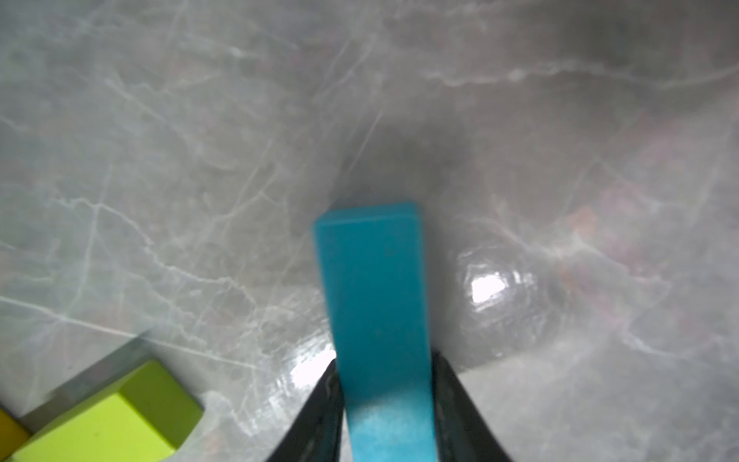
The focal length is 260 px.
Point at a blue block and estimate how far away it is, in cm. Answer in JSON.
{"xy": [370, 334], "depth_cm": 7.5}
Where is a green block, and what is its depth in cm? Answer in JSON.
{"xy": [134, 422], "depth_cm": 8.9}
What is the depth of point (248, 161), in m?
0.079
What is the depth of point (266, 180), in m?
0.080
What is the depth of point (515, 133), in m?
0.073
